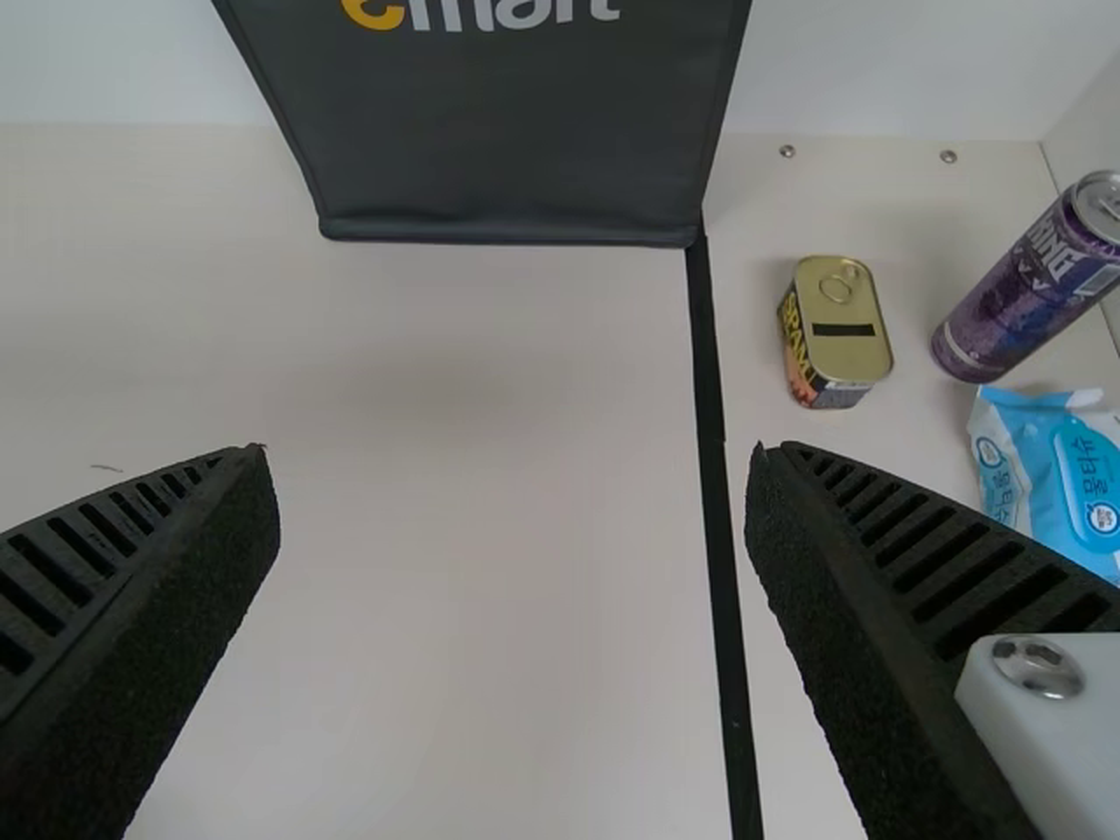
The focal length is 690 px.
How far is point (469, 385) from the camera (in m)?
0.489
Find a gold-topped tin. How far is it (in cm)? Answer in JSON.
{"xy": [846, 329], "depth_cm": 46.5}
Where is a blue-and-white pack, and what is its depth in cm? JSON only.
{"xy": [1070, 476], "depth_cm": 40.5}
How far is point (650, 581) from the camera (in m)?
0.431
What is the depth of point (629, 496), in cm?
45.5
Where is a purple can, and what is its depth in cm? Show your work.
Position in the image: (1026, 300)
Opposite edges: (1009, 250), (1079, 316)
Size in the image = sqrt((1079 - 1009)^2 + (316 - 250)^2) = 96 px
Actual size: about 5.7 cm
Distance = focal length * actual size / size in the image = 690 * 5.7 / 96 = 41.0 cm
